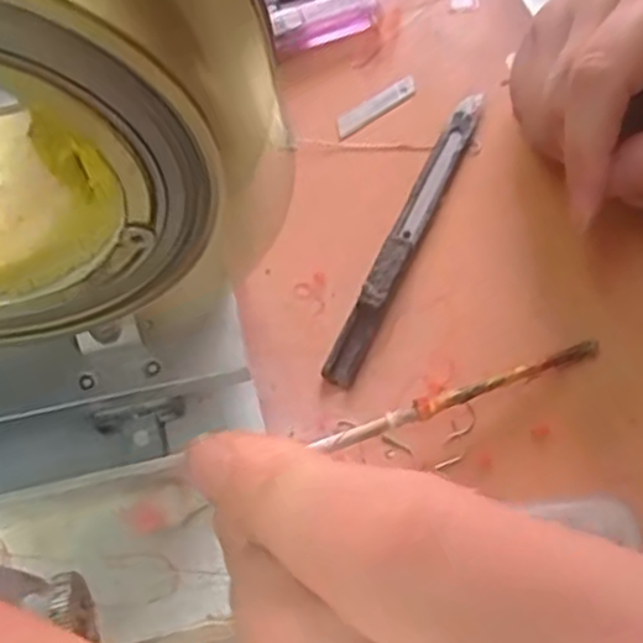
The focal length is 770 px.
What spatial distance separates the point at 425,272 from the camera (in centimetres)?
29.4

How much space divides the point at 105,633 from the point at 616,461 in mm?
176

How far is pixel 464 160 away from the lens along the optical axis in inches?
12.48

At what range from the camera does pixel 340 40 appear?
34.8 cm

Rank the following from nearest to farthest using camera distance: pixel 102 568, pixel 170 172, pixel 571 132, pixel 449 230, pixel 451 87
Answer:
pixel 170 172 → pixel 102 568 → pixel 571 132 → pixel 449 230 → pixel 451 87

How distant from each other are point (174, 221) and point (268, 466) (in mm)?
64

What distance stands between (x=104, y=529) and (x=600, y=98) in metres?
0.202

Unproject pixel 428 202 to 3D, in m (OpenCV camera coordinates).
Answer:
(0.043, -0.046, 0.308)

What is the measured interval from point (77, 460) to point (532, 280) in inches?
7.01

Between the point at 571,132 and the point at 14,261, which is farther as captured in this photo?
the point at 571,132

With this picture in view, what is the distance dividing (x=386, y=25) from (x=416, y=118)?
1.90 inches

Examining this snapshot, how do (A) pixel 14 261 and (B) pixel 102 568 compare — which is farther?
(B) pixel 102 568

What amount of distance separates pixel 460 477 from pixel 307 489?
0.168 meters

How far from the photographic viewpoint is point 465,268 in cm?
29.6

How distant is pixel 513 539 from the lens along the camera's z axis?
9.2 centimetres

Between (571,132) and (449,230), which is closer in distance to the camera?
(571,132)

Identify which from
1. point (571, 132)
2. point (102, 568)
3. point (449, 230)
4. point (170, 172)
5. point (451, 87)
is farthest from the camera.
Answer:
point (451, 87)

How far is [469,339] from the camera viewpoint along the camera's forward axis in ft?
0.921

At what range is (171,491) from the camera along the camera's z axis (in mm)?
227

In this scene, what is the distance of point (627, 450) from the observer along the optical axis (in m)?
0.259

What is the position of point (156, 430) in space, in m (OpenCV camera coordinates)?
(-0.053, 0.036, 0.247)

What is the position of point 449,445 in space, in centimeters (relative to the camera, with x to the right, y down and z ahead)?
(4.5, 4.4, 26.3)

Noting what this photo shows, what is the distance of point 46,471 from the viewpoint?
0.260 meters
